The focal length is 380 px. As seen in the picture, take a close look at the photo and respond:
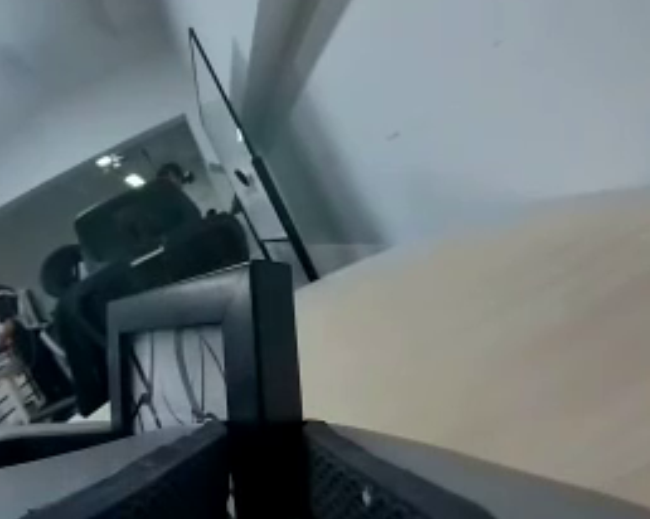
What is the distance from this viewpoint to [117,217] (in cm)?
82.7

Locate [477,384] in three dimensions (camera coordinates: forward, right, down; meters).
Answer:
(0.295, 0.122, 0.098)

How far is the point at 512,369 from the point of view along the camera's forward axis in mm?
290

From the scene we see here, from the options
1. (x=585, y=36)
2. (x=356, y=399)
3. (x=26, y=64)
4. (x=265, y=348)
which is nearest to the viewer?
(x=265, y=348)

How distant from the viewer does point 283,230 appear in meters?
1.424

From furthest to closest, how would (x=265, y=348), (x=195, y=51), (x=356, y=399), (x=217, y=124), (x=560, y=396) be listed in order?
(x=217, y=124)
(x=195, y=51)
(x=356, y=399)
(x=560, y=396)
(x=265, y=348)

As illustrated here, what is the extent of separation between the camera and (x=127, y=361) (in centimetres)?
13.9

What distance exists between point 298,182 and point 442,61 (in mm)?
1425

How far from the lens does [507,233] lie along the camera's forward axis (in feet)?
1.983

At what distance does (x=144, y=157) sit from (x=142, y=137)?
0.957ft

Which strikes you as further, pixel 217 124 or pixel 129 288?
pixel 217 124

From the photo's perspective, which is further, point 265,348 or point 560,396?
point 560,396

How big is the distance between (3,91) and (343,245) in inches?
126.25

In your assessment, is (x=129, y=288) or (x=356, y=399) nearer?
(x=356, y=399)

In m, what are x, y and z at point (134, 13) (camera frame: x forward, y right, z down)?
(2.549, -1.527, -2.075)

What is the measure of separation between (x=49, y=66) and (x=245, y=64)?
2584 mm

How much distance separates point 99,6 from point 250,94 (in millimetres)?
2061

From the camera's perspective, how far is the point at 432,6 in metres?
0.632

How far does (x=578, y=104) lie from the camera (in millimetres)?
501

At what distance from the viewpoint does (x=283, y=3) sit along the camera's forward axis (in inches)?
38.03

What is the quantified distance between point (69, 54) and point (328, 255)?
111.79 inches

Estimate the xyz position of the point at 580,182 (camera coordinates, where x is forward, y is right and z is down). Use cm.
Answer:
(56.8, 41.5, -11.7)

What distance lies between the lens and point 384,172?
115.5 centimetres
